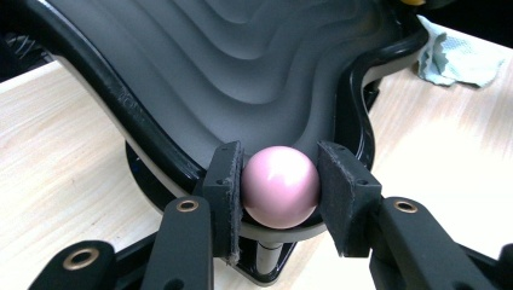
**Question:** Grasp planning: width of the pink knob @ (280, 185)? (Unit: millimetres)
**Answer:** 27 millimetres, roughly.

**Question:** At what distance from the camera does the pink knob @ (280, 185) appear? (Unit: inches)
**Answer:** 3.4 inches.

